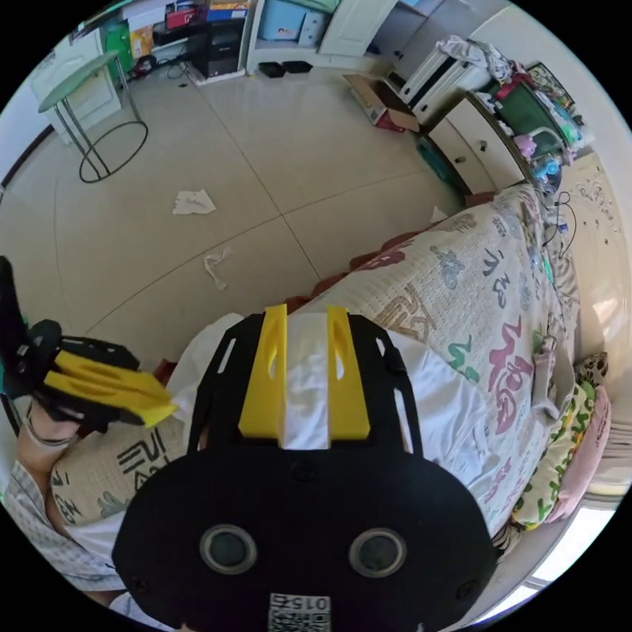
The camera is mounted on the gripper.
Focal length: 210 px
Which is farther from the spot the photo was taken from, pixel [271, 143] or pixel [417, 367]?
Pixel [271, 143]
Distance between pixel [460, 462] and pixel [392, 221] please
No need to be exact. Don't use digits.
Eighty-three centimetres
At what distance from the camera does pixel [460, 462] appear? No need to be exact. Don't use digits.
Twenty-three centimetres
